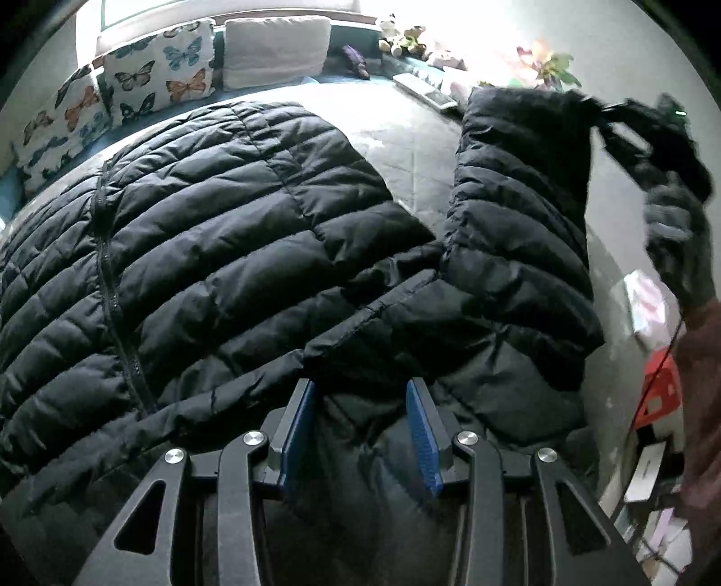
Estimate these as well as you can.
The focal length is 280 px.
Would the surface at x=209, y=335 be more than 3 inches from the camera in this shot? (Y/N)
Y
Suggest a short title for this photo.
Puffer jacket and robot grippers
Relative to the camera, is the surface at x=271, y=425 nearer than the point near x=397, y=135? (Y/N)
Y
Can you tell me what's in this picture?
A black quilted puffer jacket lies spread on a grey surface, with a gripper in front, another gripping device holding a sleeve at the right, and butterfly-print cushions at the back.
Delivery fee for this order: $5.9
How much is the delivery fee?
$5.9
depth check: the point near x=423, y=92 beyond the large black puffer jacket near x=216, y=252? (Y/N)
Y
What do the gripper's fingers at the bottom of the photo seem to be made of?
Plastic, held with metal screws
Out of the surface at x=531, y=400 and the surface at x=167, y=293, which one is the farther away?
the surface at x=167, y=293
